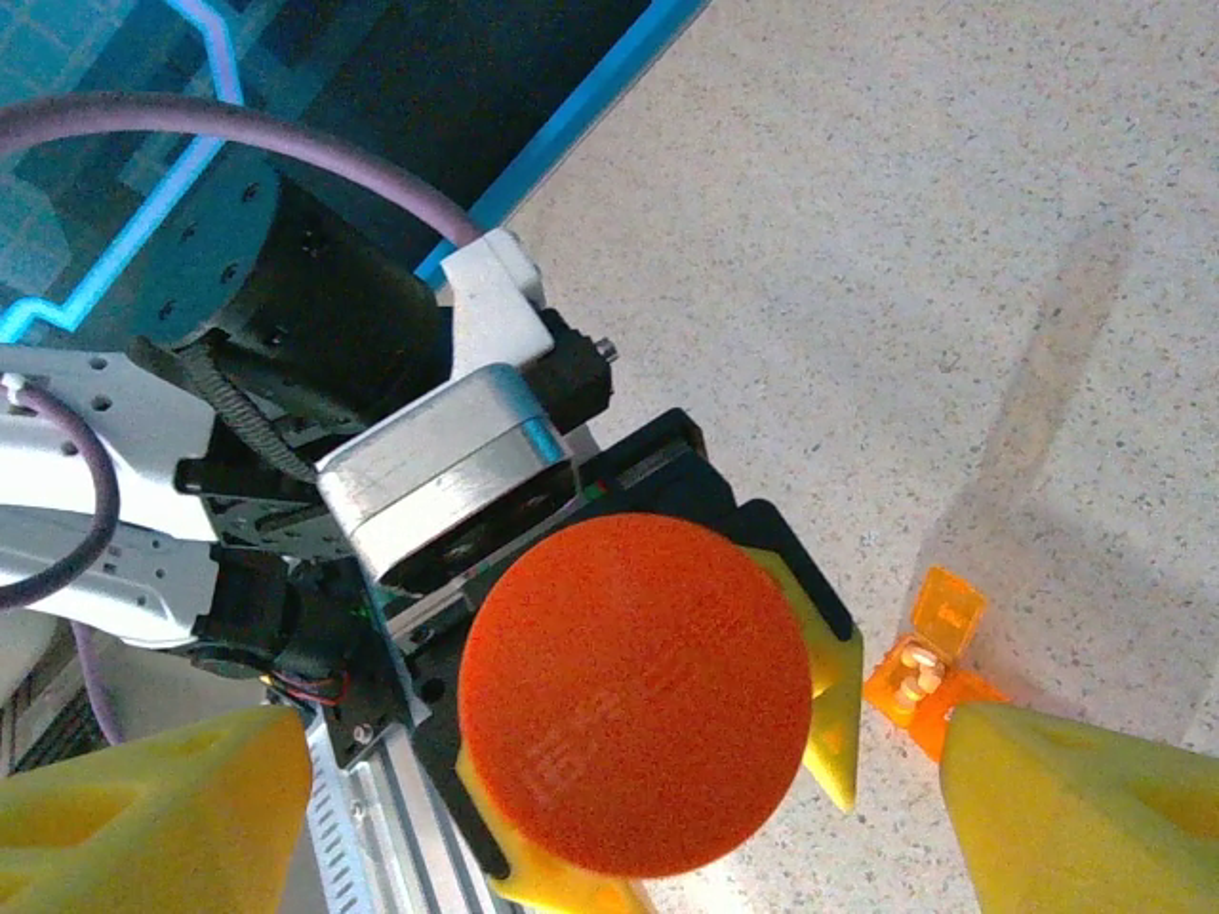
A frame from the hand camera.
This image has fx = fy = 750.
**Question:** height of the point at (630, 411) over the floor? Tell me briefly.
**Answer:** Measured up from the floor, the point at (630, 411) is at 0.0 cm.

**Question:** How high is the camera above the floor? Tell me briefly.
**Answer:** The camera is 39.1 cm above the floor.

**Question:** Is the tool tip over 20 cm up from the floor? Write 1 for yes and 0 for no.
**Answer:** 1

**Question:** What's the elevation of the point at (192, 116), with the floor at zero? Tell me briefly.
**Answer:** Relative to the floor, the height of the point at (192, 116) is 34.9 cm.

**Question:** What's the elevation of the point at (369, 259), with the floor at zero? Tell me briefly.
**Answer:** The point at (369, 259) is 28.9 cm above the floor.

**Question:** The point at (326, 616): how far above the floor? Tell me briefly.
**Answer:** Relative to the floor, the height of the point at (326, 616) is 4.7 cm.

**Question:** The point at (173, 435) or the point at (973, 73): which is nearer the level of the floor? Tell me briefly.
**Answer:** Of the point at (173, 435) and the point at (973, 73), the point at (973, 73) is lower.

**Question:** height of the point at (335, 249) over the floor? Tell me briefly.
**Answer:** The point at (335, 249) is 30.0 cm above the floor.

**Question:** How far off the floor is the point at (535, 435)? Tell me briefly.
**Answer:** Relative to the floor, the height of the point at (535, 435) is 30.0 cm.

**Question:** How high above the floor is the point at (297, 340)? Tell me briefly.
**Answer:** The point at (297, 340) is 29.8 cm above the floor.

